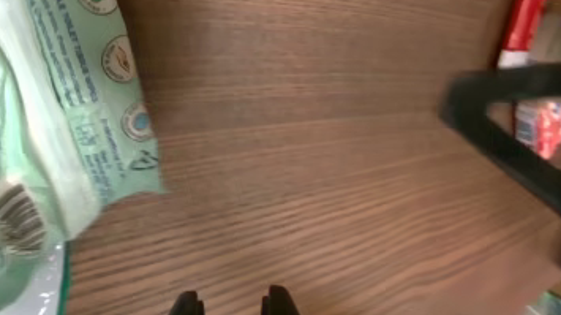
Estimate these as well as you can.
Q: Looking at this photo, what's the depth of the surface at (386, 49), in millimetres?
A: 287 millimetres
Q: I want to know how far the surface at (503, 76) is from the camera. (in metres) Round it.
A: 0.16 metres
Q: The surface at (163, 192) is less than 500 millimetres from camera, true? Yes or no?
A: yes
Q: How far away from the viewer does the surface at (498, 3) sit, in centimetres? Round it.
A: 35 centimetres
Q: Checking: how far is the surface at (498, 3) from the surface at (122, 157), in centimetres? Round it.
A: 30 centimetres
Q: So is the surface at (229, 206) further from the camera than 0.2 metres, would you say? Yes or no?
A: yes
